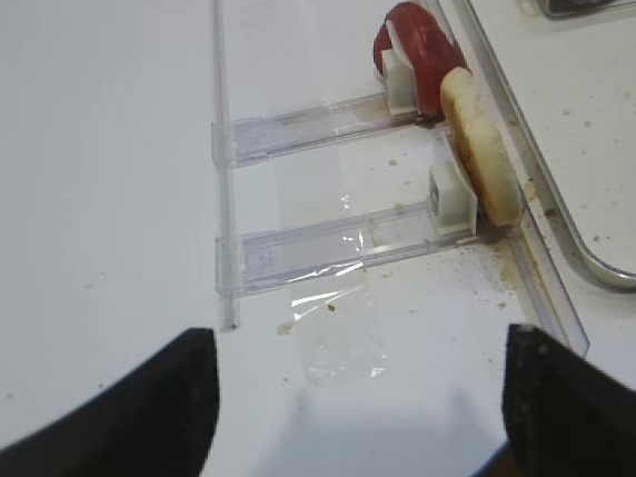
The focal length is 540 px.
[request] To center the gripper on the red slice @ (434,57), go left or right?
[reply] From what I can see, right.
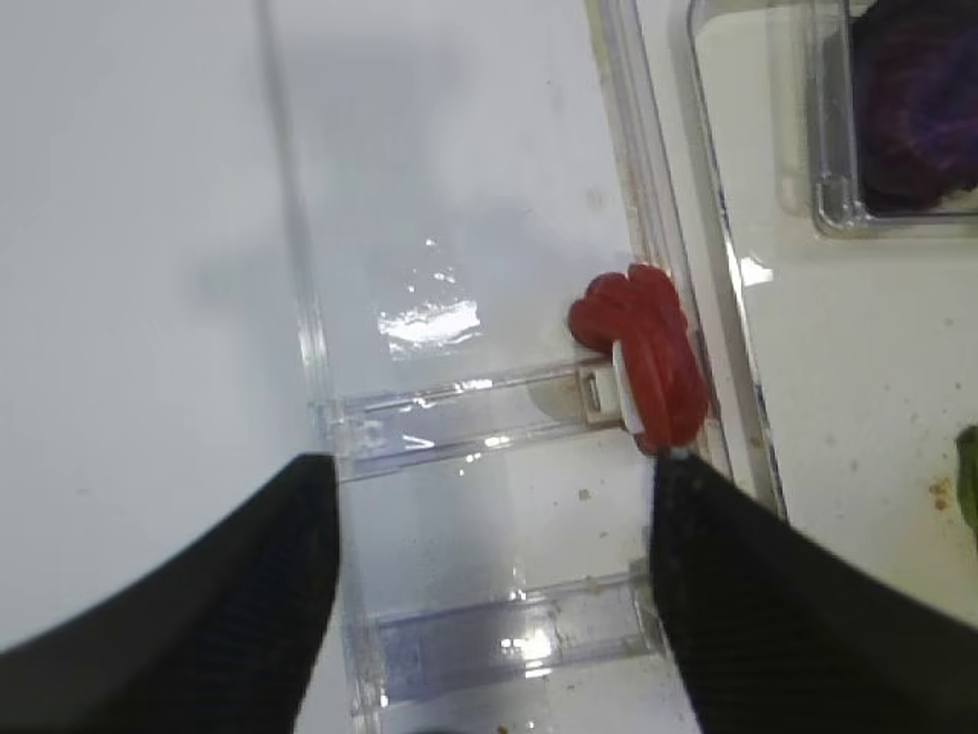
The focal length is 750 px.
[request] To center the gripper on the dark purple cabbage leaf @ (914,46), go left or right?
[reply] From what I can see, right.
